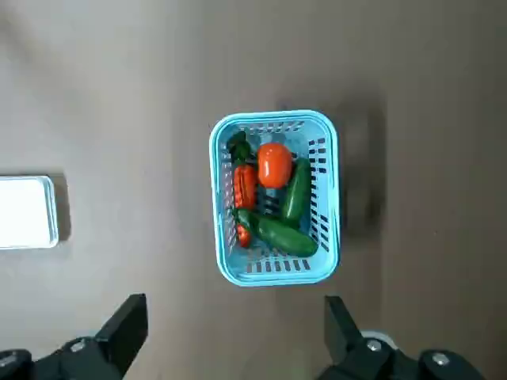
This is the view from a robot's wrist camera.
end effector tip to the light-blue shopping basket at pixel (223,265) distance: 33.7 cm.
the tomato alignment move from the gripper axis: 4.4 cm right / 5.7 cm up.
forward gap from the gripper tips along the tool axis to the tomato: 40.2 cm.
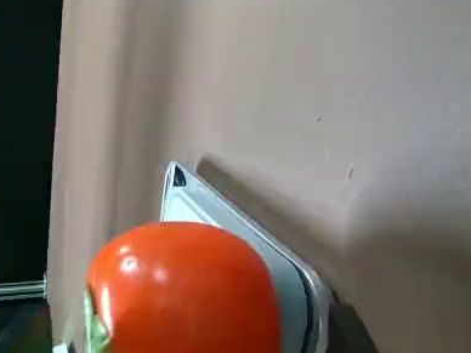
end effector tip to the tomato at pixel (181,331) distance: 1.5 cm.
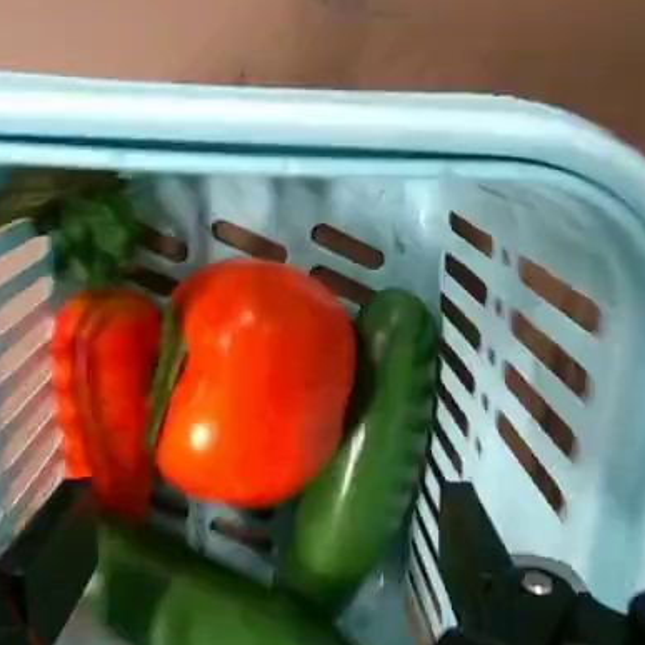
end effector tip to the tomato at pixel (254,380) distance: 4.9 cm.
